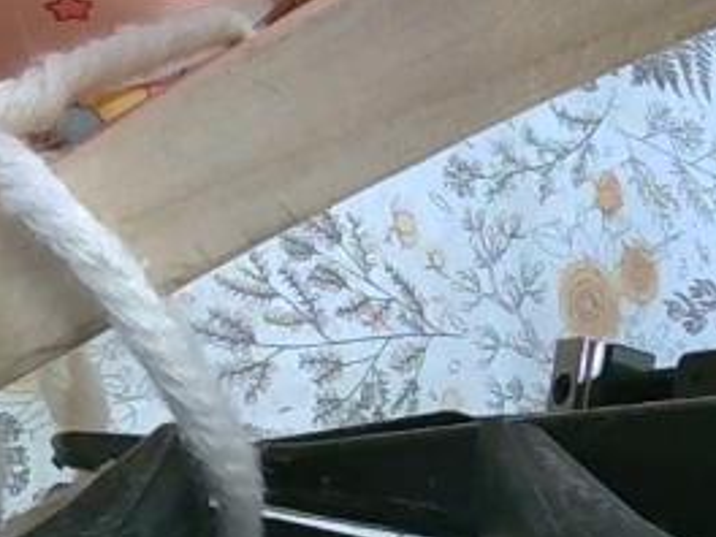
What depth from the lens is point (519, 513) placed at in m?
0.111

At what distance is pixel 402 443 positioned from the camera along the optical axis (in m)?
0.160

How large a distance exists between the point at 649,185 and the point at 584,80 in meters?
0.463

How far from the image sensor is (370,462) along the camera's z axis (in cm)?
16.0

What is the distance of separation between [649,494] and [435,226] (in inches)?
12.34

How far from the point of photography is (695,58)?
0.595m

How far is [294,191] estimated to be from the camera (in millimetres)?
111

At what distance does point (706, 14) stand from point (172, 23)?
0.329 ft

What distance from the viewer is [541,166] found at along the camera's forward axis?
499mm

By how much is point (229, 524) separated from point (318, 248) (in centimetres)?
27.6

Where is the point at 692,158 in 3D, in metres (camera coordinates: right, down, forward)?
(0.165, -0.054, 0.576)

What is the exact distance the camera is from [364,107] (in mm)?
106

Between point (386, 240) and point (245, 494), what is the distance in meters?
0.298

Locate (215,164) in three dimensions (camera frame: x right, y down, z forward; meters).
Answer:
(-0.013, -0.010, 0.110)

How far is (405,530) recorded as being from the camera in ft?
0.515

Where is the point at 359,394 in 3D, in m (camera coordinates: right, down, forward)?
(0.001, 0.045, 0.412)

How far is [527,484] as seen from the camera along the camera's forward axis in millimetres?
115
